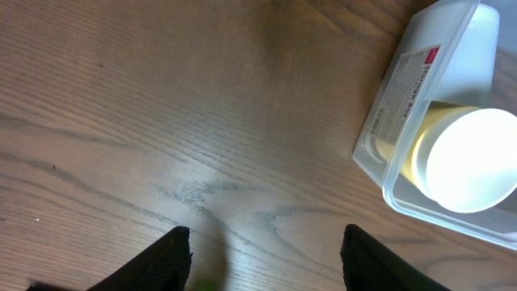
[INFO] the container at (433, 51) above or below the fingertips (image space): Above.
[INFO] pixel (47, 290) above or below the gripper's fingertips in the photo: Below.
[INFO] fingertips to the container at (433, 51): Right 0.129 meters, then up 0.050 meters, then forward 0.135 meters.
